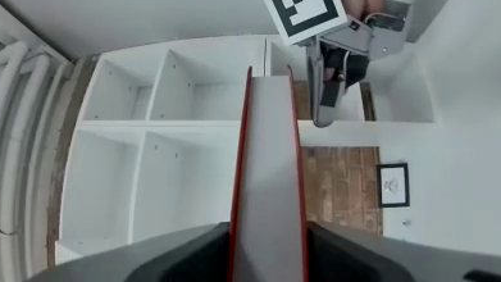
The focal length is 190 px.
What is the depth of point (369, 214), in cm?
66.7
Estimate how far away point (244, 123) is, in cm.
11.7
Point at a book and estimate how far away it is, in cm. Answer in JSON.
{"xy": [269, 222], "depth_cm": 9.2}
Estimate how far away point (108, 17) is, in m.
0.790
